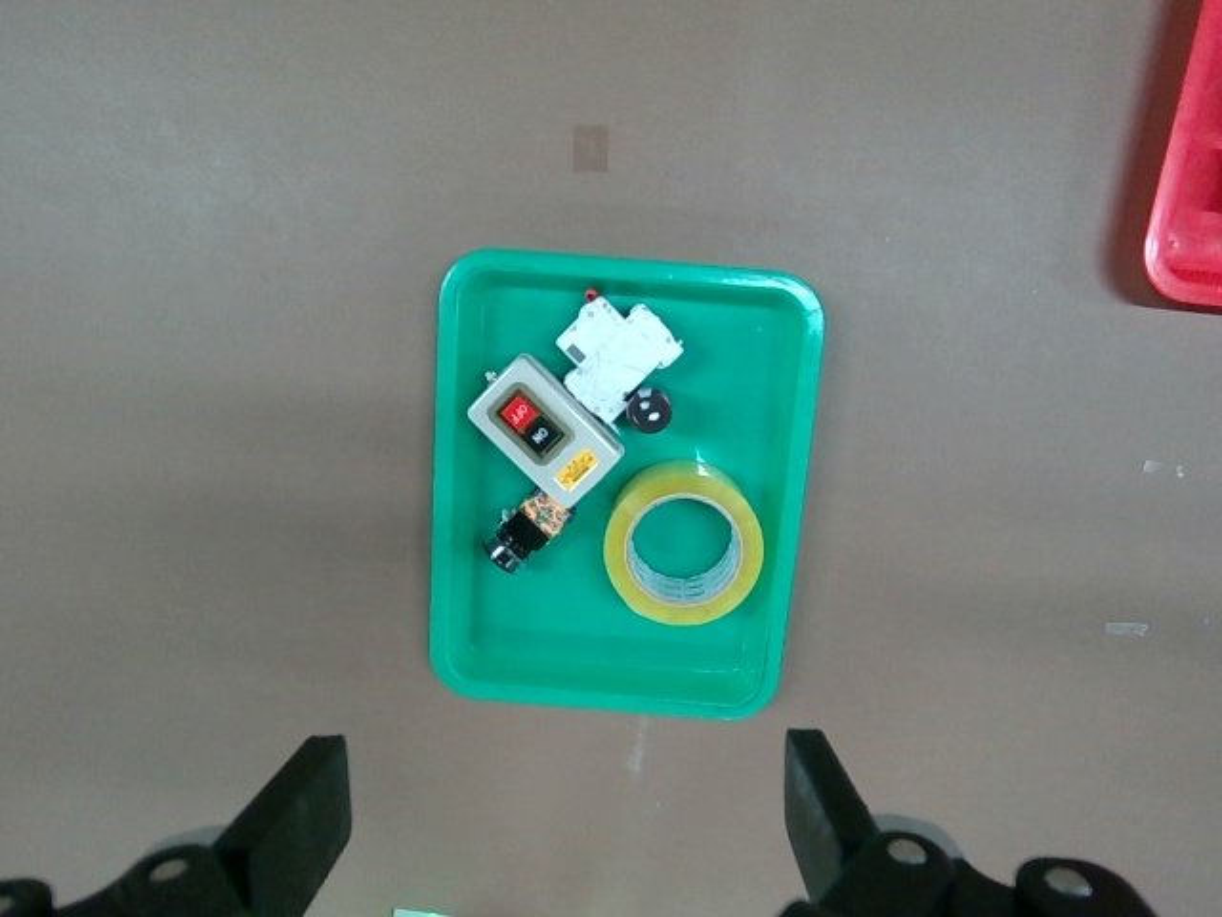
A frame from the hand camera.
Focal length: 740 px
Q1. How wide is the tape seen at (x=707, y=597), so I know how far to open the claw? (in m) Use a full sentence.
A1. The real-world width of the tape seen at (x=707, y=597) is close to 0.109 meters.

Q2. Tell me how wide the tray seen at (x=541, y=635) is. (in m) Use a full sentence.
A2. Edge to edge, the tray seen at (x=541, y=635) spans 0.262 meters.

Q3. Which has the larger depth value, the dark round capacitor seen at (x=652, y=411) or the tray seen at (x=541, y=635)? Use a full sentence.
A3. Between the dark round capacitor seen at (x=652, y=411) and the tray seen at (x=541, y=635), the one lying at greater depth is the tray.

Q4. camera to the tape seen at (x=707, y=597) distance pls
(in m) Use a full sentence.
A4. Seen from the camera, the tape seen at (x=707, y=597) lies at a depth of 0.527 meters.

